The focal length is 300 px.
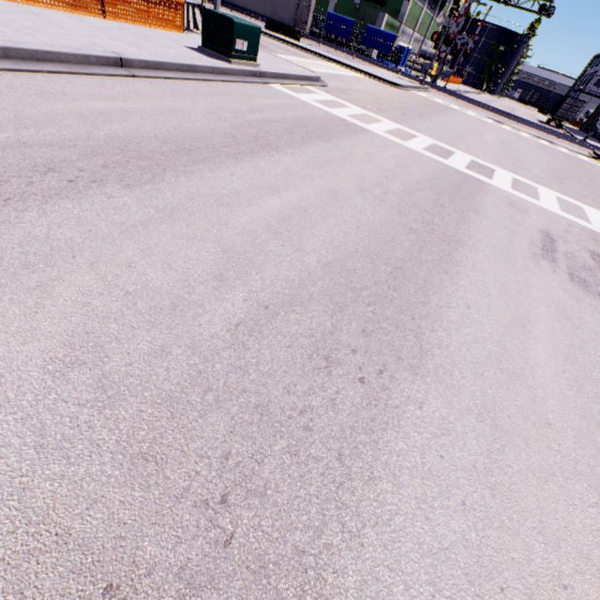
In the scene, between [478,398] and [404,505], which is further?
[478,398]

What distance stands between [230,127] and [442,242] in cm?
469

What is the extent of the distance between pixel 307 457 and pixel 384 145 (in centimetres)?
873

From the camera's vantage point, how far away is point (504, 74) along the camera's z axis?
77.8 metres

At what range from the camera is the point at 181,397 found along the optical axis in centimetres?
196

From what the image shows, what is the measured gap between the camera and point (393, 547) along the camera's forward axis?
167 cm

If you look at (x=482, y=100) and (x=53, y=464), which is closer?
(x=53, y=464)

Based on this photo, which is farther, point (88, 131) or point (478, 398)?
point (88, 131)

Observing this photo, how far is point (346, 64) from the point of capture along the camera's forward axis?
76.0 feet

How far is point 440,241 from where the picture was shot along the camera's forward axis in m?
4.77

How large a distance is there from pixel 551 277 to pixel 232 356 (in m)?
5.39

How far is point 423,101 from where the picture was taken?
66.6ft

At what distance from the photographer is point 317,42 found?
3306cm

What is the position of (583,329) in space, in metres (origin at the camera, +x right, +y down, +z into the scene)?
(3.74, 0.39, 3.96)

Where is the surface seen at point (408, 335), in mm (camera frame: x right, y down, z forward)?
(1074, 349, 2975)

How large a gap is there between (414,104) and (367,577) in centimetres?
2177

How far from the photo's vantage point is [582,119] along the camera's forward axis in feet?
226

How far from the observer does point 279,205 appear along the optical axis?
4219mm

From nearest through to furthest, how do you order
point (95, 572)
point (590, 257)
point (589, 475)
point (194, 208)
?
point (95, 572) → point (589, 475) → point (194, 208) → point (590, 257)

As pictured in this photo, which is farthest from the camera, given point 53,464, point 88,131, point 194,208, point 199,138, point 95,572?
point 199,138

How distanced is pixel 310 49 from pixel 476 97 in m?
40.3

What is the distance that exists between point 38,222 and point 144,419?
2.26 m

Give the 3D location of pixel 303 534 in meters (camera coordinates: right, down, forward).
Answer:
(0.02, 1.26, 1.61)
